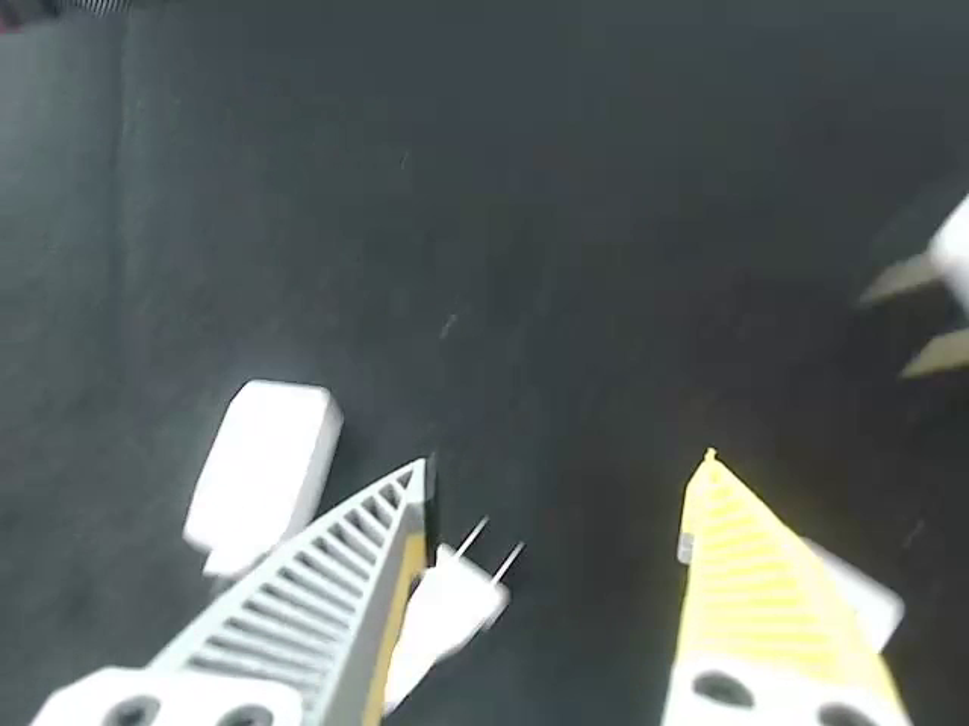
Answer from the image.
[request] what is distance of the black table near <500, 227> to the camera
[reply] I'd estimate 27.1 centimeters.
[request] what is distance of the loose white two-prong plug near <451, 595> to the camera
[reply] I'd estimate 19.6 centimeters.
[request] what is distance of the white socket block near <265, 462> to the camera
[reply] I'd estimate 20.6 centimeters.
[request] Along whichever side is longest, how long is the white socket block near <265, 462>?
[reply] It comes to about 6.0 centimeters.
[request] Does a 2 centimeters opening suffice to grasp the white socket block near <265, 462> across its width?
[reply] no
